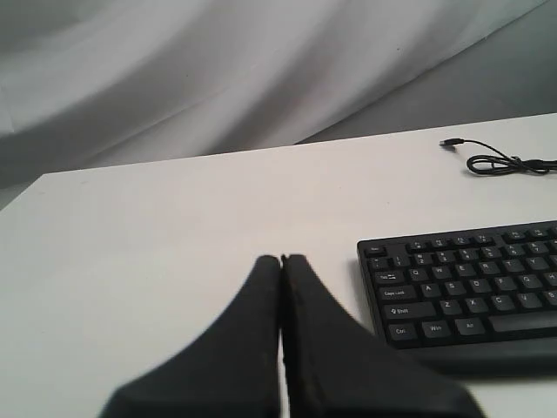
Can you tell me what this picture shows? A dark gripper reaches over a pale table with a black keyboard and a coiled black cable on the right, in front of a draped grey-white backdrop.
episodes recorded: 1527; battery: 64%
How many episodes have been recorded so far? 1527 episodes
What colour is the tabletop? The tabletop is white.
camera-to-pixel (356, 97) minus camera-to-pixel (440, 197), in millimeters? 434 mm
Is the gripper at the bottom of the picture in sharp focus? No, the gripper at the bottom looks blurry.
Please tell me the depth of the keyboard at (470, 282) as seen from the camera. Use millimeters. 332 mm
